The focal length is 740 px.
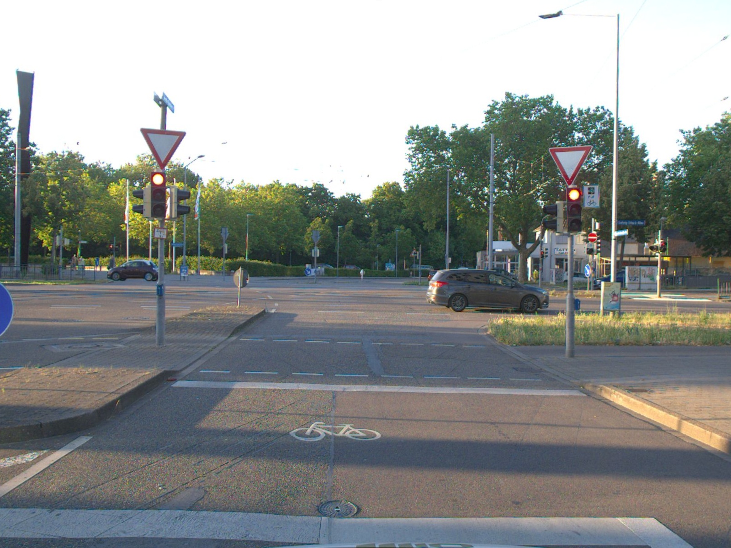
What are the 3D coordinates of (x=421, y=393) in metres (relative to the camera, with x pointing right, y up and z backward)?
(0.74, -1.48, -9.59)

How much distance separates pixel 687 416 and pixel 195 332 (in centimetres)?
1117

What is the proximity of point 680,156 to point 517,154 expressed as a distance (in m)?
17.8

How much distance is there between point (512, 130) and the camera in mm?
62529

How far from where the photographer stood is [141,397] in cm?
881

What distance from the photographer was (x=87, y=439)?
6.66 metres

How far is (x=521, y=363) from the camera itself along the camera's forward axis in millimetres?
13418

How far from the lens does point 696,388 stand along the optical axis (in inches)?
382

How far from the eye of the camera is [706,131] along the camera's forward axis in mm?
73817

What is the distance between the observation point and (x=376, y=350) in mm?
14571

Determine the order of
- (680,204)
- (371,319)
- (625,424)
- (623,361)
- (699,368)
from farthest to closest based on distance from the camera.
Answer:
(680,204) > (371,319) > (623,361) > (699,368) > (625,424)

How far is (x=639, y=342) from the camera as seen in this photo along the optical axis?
54.2 feet

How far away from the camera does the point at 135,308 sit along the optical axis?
25011mm

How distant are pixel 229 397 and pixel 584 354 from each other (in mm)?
8029

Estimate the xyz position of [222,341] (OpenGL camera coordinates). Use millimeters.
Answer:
(-2922, -1321, -15122)

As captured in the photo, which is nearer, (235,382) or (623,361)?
(235,382)

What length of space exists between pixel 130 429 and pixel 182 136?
7936mm

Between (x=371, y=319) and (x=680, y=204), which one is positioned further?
(x=680, y=204)

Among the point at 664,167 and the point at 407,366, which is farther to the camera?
the point at 664,167

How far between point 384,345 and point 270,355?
10.0 feet

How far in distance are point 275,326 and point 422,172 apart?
52093mm

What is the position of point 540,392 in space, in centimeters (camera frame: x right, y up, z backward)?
(237, -153, -995)

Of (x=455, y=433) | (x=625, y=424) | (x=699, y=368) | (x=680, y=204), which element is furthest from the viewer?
(x=680, y=204)
